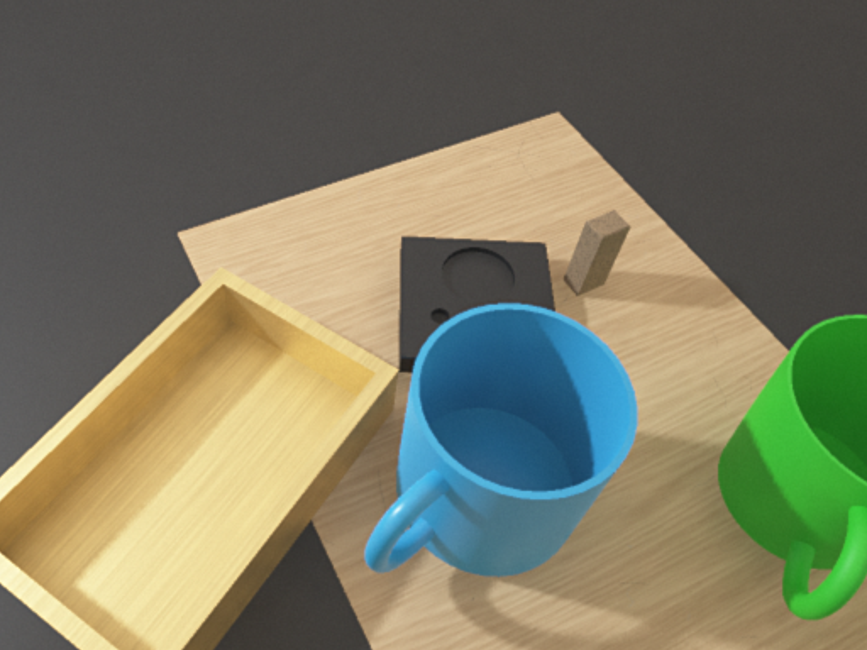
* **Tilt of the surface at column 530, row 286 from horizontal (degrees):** 0
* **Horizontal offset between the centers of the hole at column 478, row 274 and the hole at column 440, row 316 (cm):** 3.8
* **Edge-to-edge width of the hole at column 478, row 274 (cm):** 4.2
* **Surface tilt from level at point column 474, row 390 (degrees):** 90
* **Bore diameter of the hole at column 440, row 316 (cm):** 1.1
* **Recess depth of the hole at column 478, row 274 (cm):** 0.4
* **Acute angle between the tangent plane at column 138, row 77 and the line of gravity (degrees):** 90
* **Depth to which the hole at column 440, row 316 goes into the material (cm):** 0.5
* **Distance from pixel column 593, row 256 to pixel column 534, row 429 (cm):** 10.2
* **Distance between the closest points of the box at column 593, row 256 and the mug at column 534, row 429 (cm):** 9.1
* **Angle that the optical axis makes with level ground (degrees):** 54
